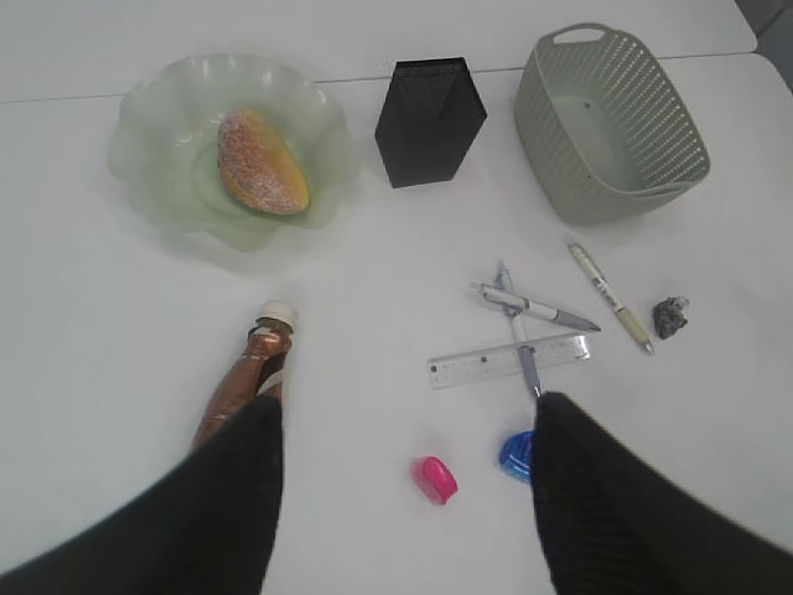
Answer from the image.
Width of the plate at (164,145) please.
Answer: ~21.4 centimeters
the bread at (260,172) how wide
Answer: ~6.8 centimeters
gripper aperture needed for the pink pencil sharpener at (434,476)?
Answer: ~3.8 centimeters
